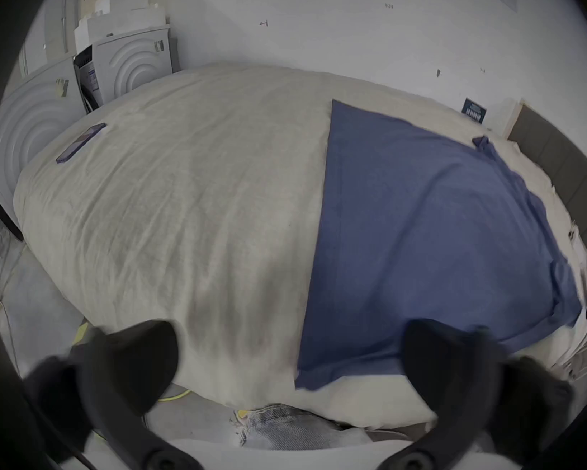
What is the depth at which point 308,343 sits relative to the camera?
135 millimetres

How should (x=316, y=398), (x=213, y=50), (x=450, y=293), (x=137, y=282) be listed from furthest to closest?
1. (x=213, y=50)
2. (x=450, y=293)
3. (x=137, y=282)
4. (x=316, y=398)

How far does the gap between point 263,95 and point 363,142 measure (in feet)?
0.907

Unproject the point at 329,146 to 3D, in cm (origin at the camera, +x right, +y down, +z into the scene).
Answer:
(5.2, -12.7, 27.2)

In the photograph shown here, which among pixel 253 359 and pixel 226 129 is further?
pixel 226 129

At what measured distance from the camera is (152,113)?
33.8 centimetres

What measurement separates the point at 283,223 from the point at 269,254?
35 mm

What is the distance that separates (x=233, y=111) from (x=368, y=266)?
35.9 centimetres

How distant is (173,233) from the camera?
169 millimetres

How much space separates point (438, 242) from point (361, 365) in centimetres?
15.8

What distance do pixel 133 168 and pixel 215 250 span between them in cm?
20.0

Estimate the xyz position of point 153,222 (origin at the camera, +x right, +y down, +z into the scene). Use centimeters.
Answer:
(-14.1, -1.1, 17.3)

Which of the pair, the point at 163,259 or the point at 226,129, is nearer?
the point at 163,259

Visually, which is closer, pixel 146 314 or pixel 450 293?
pixel 146 314

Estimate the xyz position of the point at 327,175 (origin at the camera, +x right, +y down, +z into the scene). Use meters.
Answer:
(0.042, -0.071, 0.235)

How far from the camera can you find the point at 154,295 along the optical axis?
0.444ft

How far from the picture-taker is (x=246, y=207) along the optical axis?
7.67 inches

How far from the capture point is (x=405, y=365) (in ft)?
0.242

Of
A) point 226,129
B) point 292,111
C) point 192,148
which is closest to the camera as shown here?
point 192,148

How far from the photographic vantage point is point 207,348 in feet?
0.419

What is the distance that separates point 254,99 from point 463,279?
1.613 ft

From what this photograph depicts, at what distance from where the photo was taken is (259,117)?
12.49 inches

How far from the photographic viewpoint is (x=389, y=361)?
0.128 meters
